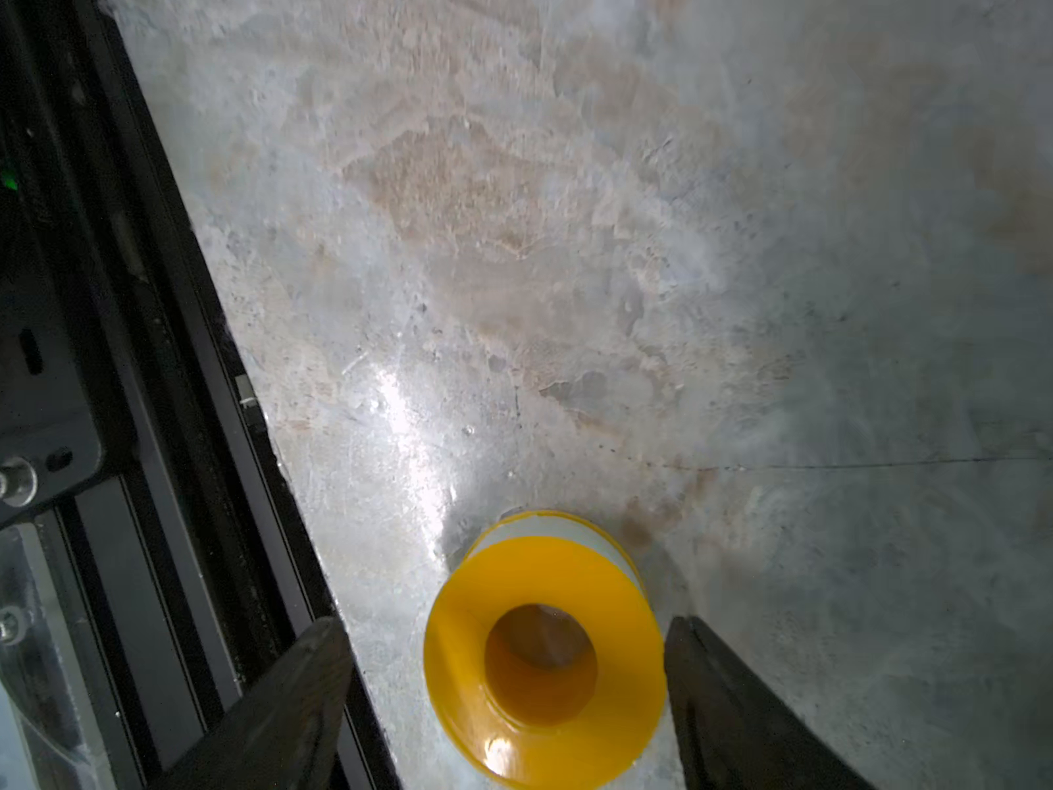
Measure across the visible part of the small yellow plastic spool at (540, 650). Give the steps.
True size ≈ 5.9 cm
Edges: (423, 657), (662, 643)
Size in the image = √((662 - 423)² + (657 - 643)²) = 239 px
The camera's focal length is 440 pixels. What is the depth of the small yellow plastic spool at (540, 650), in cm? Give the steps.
Distance = focal length · true size / size in the image = 440 · 5.9 / 239 = 10.9 cm
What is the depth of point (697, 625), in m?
0.10
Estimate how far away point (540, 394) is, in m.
0.13
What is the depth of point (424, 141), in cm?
13.8
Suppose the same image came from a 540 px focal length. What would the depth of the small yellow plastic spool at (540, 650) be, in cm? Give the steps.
Distance = focal length · true size / size in the image = 540 · 5.9 / 239 = 13.3 cm
